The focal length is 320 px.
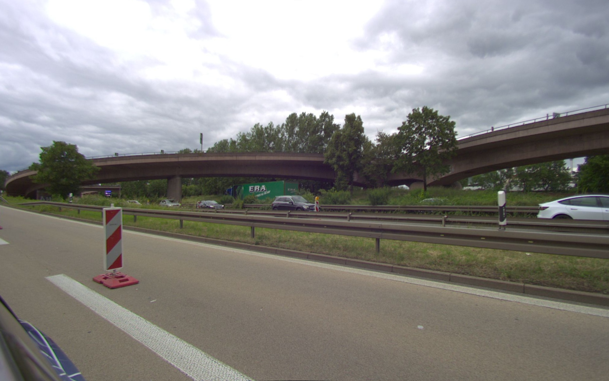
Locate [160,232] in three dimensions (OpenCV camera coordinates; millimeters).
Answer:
(-5158, 1534, 11716)

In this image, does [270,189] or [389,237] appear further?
[270,189]

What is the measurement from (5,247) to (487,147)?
1774 inches

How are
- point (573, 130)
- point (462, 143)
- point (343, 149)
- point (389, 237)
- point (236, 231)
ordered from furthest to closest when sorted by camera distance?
point (343, 149) → point (462, 143) → point (573, 130) → point (236, 231) → point (389, 237)

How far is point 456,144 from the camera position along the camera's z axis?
1554 inches

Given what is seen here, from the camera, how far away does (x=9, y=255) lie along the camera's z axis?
8.25m

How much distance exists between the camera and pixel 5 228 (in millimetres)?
14285

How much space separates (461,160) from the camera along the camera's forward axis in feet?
152

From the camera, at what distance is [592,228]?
7.67 metres

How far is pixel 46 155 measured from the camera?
38.6 m

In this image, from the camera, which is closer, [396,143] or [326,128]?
[396,143]

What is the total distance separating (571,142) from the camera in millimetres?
30982

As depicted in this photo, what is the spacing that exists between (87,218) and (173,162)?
3338 cm

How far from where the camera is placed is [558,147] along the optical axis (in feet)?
105

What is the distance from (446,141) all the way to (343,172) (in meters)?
16.0

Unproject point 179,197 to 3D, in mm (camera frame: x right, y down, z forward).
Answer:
(-20463, 1346, 53623)

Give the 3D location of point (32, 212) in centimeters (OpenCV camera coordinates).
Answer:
(-2066, 176, 2444)

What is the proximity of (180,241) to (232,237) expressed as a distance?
205cm

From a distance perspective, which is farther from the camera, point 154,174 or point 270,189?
point 154,174

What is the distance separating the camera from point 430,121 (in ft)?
133

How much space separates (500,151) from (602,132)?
10.5 meters

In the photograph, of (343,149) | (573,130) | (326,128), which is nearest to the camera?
(573,130)

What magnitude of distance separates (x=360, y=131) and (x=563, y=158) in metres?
24.6
